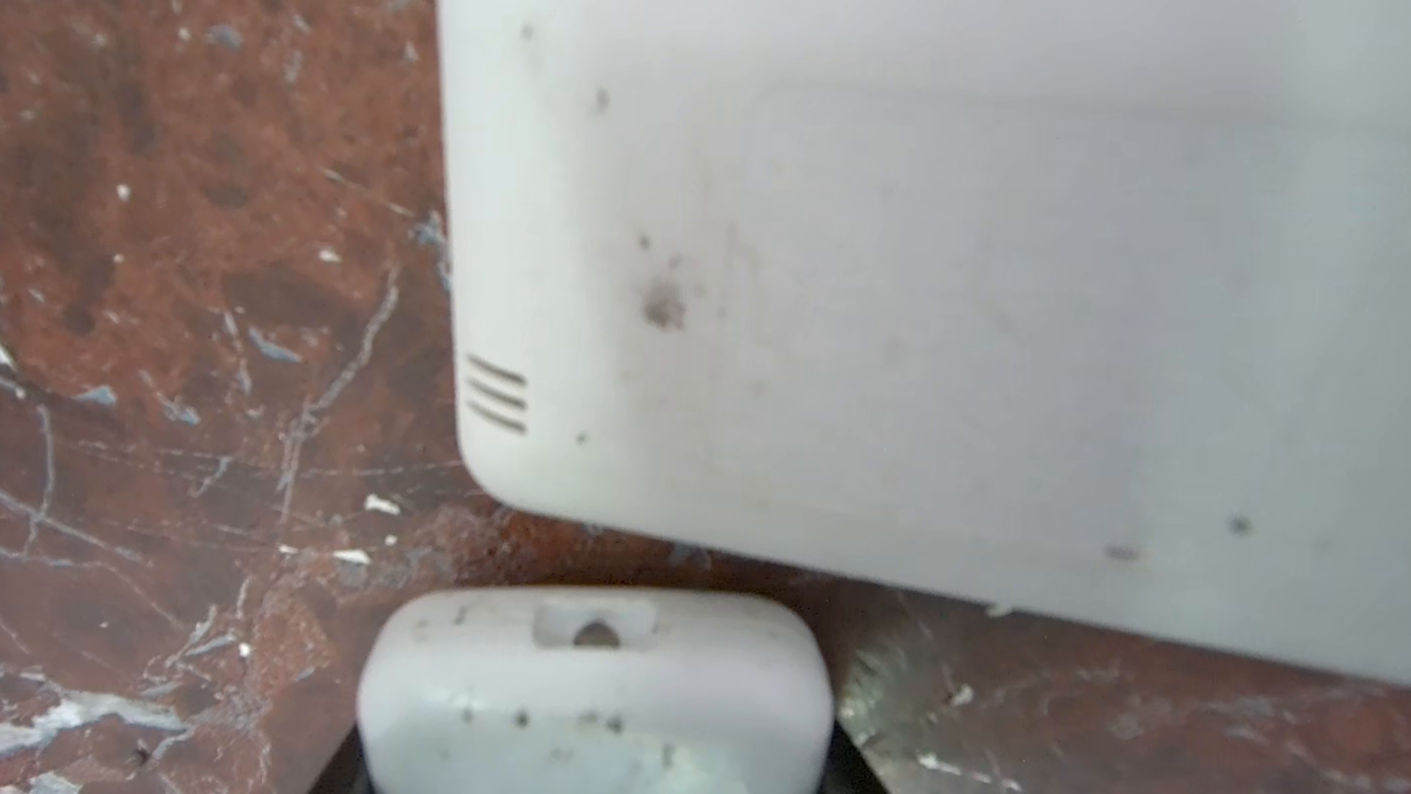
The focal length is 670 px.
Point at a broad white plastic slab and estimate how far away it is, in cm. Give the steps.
Position in the image: (595, 785)
Edges: (371, 779), (818, 779)
Span in the image = 818 − 371 = 447 px
True span ≈ 5.1 cm
Depth = focal length × true span / span in the image = 670 × 5.1 / 447 = 7.6 cm
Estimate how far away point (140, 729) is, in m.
0.13
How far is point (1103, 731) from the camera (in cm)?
8.5
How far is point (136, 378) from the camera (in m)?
0.10
